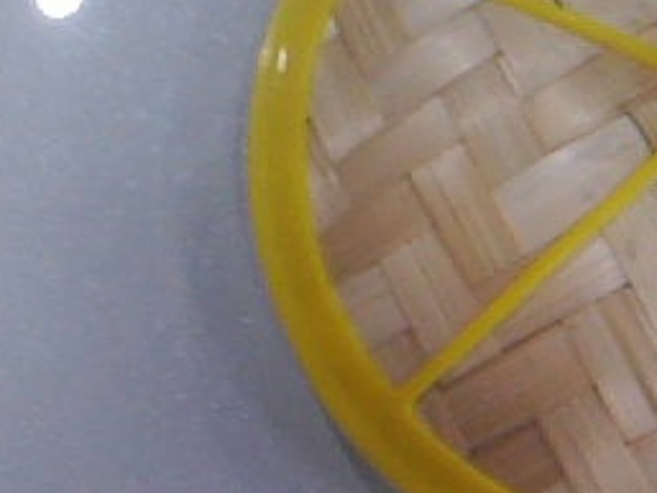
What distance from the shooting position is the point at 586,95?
0.920 ft

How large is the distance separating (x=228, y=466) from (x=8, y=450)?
2.04 inches

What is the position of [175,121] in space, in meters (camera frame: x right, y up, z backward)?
(-0.038, 0.031, -0.324)

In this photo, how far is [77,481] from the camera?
0.30 metres

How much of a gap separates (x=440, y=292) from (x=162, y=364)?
7.2cm

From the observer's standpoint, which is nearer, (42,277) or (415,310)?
(415,310)

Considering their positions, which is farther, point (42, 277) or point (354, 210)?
point (42, 277)

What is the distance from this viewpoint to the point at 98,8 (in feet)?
1.10

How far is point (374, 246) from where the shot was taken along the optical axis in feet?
0.94

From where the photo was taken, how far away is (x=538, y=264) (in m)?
0.27

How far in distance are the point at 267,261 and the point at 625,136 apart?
8.5cm

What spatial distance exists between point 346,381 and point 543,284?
0.160 ft

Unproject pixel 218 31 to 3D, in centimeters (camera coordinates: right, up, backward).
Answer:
(-2.8, 5.5, -33.2)

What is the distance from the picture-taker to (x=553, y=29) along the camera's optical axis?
288 millimetres

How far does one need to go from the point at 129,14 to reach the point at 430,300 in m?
0.12

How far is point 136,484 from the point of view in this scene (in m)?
0.30

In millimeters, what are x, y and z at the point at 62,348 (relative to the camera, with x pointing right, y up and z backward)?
(-64, -25, -307)

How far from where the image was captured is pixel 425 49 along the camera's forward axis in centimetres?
29.6

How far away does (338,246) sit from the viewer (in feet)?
0.95

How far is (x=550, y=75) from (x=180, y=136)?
0.10 metres
